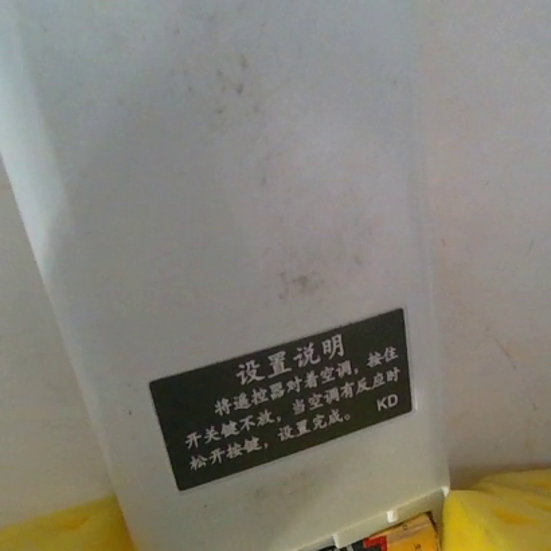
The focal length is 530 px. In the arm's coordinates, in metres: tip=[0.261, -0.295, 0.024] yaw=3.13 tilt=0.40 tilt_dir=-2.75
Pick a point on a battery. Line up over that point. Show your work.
Battery: pixel (406, 544)
Spot straight below the gripper: (286, 518)
Gap right in the picture ≈ 0.019 m
Gap up in the picture ≈ -0.004 m
Picture right, in the arm's axes = (cos(yaw), sin(yaw)) = (cos(3.13), sin(3.13)) = (-1.000, 0.012)
Picture up, in the arm's axes = (-sin(yaw), cos(yaw)) = (-0.012, -1.000)
Move = gap right * picture right + gap up * picture up = 0.019 * (-1.000, 0.012) + (-0.004) * (-0.012, -1.000) = (-0.019, 0.004) m
New position = tip + move = (0.261, -0.295) + (-0.019, 0.004) = (0.242, -0.291) m
Length of the move = sqrt((-0.019)^2 + 0.004^2) = 0.019 m
Lined up to begin with (within 0.02 m)? 0.019 < 0.02, so yes
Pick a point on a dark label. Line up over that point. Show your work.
Dark label: pixel (242, 413)
Spot straight below the gripper: (286, 518)
Gap right in the picture ≈ -0.010 m
Gap up in the picture ≈ 0.028 m
Picture right, in the arm's axes = (cos(yaw), sin(yaw)) = (cos(3.13), sin(3.13)) = (-1.000, 0.012)
Picture up, in the arm's axes = (-sin(yaw), cos(yaw)) = (-0.012, -1.000)
Move = gap right * picture right + gap up * picture up = -0.010 * (-1.000, 0.012) + 0.028 * (-0.012, -1.000) = (0.010, -0.028) m
New position = tip + move = (0.261, -0.295) + (0.010, -0.028) = (0.271, -0.323) m
Length of the move = sqrt(0.010^2 + (-0.028)^2) = 0.030 m
Lined up to begin with (within 0.02 m)? 0.030 >= 0.02, so no
